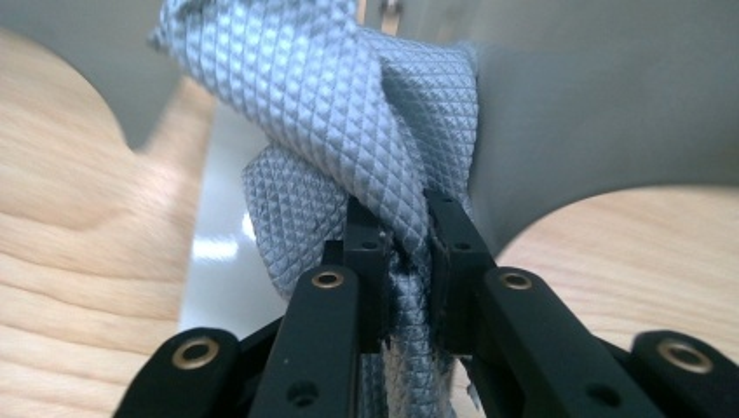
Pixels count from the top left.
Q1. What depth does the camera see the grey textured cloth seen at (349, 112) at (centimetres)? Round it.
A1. 8 cm.

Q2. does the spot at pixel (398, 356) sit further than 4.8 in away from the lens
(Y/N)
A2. N.

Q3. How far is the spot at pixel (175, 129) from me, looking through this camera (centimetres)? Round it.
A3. 16 cm.

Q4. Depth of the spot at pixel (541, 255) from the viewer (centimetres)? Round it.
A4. 15 cm.

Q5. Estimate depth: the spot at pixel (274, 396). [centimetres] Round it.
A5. 5 cm.

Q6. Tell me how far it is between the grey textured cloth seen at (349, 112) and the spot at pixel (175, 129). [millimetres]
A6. 109 mm.

